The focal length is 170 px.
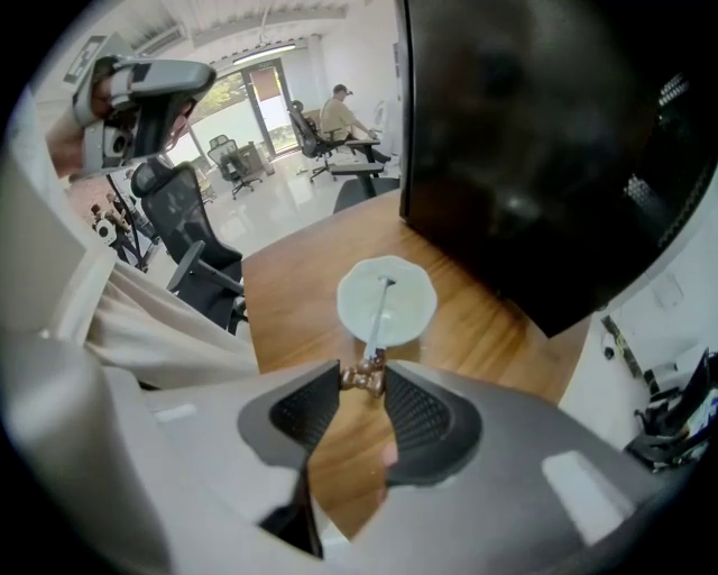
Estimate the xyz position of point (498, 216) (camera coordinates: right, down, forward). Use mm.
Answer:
(177, -84, 175)

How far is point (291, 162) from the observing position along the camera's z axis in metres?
3.311

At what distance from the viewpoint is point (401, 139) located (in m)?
2.032

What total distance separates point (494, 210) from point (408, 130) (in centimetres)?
18.1

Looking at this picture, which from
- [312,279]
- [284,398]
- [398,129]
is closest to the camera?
[284,398]

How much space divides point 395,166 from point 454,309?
279.8cm

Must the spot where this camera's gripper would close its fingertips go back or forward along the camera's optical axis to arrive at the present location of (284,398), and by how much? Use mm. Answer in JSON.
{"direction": "back", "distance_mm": 49}

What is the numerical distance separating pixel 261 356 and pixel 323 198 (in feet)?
7.370

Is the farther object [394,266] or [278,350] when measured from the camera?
[278,350]

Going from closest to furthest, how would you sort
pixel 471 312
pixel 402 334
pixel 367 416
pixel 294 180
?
pixel 402 334 → pixel 367 416 → pixel 471 312 → pixel 294 180

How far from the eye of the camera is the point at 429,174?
0.236 metres

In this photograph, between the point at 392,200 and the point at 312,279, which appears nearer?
the point at 312,279

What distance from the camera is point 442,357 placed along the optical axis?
8.07 inches

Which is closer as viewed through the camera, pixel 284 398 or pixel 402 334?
pixel 284 398

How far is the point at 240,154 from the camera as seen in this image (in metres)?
2.497

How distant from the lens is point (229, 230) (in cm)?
207.5

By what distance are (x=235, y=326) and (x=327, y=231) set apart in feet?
3.286

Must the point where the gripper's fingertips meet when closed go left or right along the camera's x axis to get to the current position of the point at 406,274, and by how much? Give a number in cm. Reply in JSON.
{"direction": "right", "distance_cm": 6.0}

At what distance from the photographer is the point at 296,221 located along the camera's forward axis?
6.179 ft

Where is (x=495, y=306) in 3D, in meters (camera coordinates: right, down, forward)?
(0.220, 0.041, 0.234)

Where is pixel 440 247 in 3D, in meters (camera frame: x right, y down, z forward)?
(0.158, -0.067, 0.317)

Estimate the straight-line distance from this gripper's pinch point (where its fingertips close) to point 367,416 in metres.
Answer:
0.134

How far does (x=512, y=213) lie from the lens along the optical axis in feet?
0.514

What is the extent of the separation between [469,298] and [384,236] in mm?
207

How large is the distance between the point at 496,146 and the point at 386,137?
2.899 m

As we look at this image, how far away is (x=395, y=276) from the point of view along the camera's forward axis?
0.650ft

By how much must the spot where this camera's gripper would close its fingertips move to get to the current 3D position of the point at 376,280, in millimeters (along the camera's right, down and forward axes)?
(25, -54, 93)
